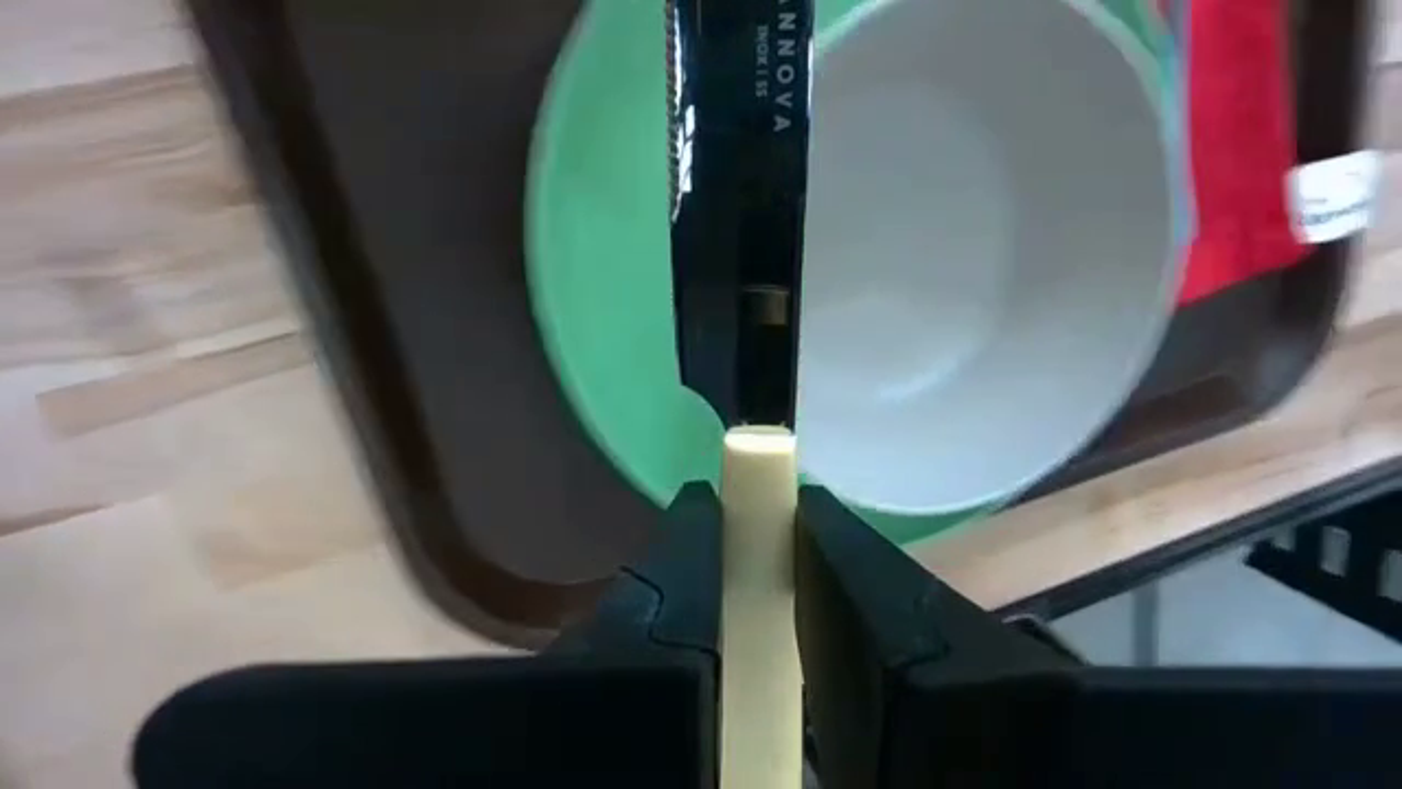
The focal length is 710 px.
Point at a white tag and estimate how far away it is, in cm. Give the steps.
Position in the image: (1337, 183)
Edge pixels: (1331, 160), (1348, 235)
Size in the image = √((1348 − 1331)² + (235 − 160)²) = 77 px
Physical size ≈ 3.5 cm
Depth = focal length × physical size / size in the image = 710 × 3.5 / 77 = 32.3 cm
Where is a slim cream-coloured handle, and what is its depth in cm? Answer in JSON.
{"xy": [761, 678], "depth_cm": 9.9}
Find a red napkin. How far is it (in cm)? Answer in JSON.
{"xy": [1249, 244], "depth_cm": 32.7}
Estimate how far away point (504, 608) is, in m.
0.283
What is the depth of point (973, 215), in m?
0.288
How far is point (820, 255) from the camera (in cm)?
27.5
